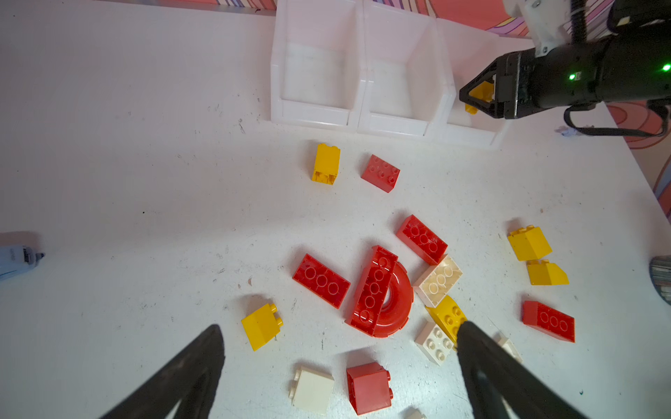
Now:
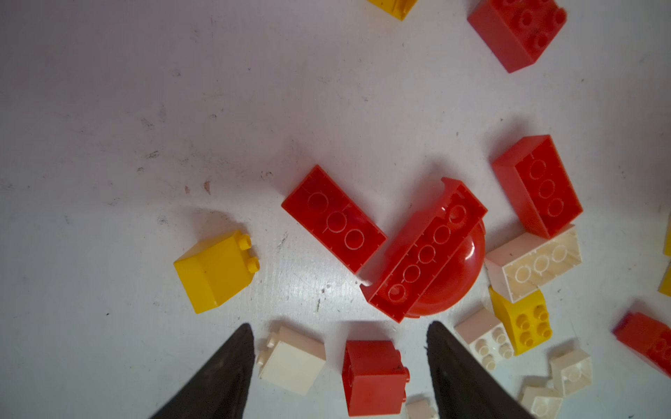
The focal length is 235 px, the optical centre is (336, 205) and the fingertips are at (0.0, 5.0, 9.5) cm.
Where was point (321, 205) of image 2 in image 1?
[312, 273]
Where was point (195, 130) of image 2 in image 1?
[242, 253]
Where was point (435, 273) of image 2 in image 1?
[383, 298]
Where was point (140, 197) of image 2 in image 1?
[213, 296]
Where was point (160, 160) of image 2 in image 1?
[225, 273]
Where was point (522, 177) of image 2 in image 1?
[409, 236]
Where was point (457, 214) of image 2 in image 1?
[383, 262]
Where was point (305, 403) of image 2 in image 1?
out of view
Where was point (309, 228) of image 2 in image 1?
[308, 287]
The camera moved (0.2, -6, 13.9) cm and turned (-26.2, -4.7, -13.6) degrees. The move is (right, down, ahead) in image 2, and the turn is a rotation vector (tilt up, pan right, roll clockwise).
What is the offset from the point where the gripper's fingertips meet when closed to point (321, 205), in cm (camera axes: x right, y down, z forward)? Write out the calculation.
In image 1: (312, 273)
Lens distortion: small, but non-square pixels can throw off triangulation
Depth ≈ 14.3 cm
Right of the camera = (x - centre x) × depth / focal length = (321 - 336) × 14.3 / 235 = -0.9 cm
Down from the camera = (y - centre y) × depth / focal length = (205 - 205) × 14.3 / 235 = 0.0 cm
Offset = (right, down, depth) - fingertips = (-0.9, 0.0, 14.3) - (0.0, 5.0, 9.5) = (-0.9, -5.0, 4.8) cm
Would the fingertips close on that exact spot? no
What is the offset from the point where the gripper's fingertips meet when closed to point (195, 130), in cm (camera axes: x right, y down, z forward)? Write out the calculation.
In image 1: (242, 253)
Lens distortion: small
Without the rotation = (242, 253) rotated by (26.2, 4.7, 13.6) degrees = (265, 123)
Parallax in x = 265 - 195 = 70 px
Pixels from centre = 265 - 336 = -71 px
Depth = (focal length × move right - pixels from centre × move ahead) / parallax = (235 × 0.2 - (-71) × 13.9) / 70 = (47 - (-986.9)) / 70 = 1033.9 / 70 = 14.8 cm
Right of the camera ≈ -9.0 cm
Down from the camera ≈ -4.5 cm
Offset = (right, down, depth) - fingertips = (-9.0, -4.5, 14.8) - (0.0, 5.0, 9.5) = (-9.0, -9.5, 5.3) cm
Would the fingertips close on that exact spot? no
